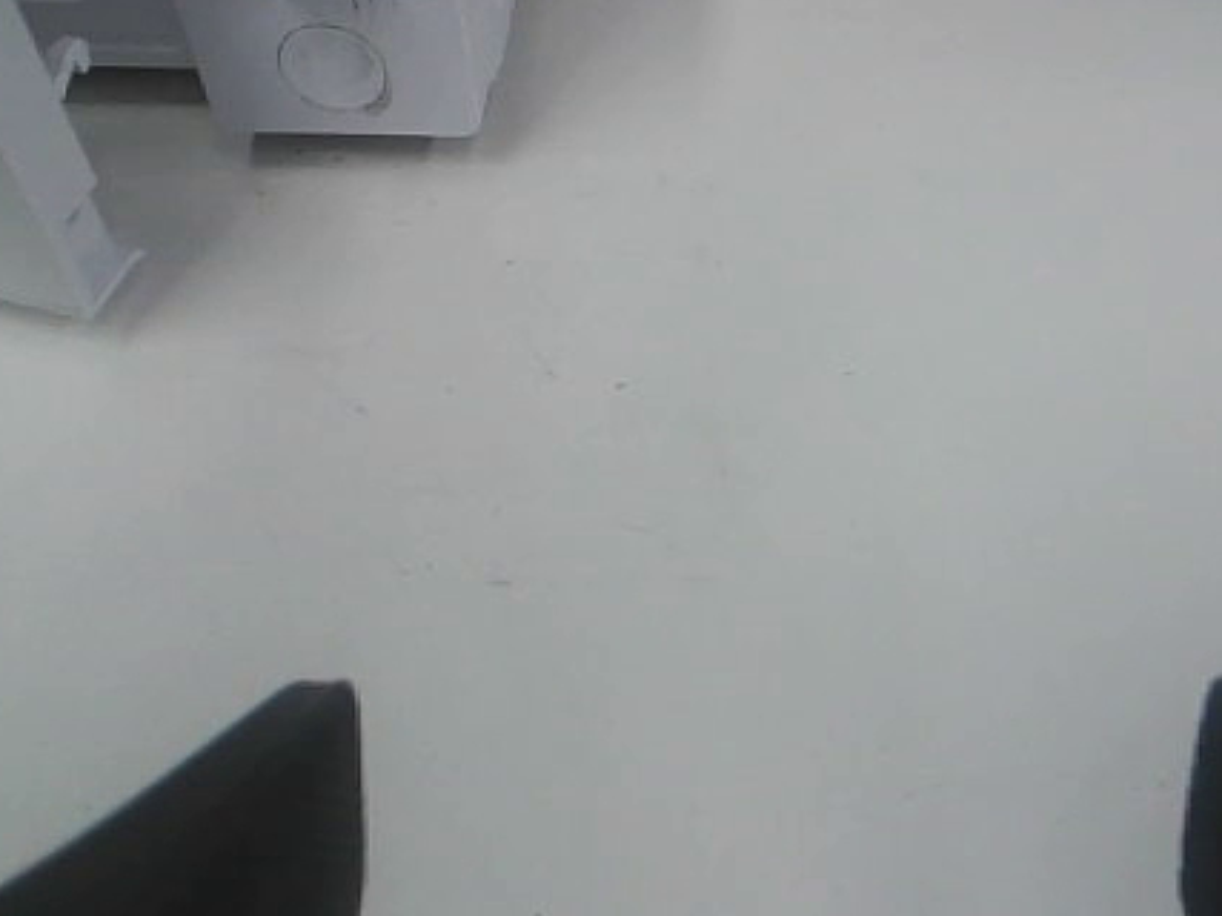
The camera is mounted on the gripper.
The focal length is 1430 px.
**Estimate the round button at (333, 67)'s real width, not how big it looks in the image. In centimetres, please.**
3.4

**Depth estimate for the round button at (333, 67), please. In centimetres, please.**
48.6

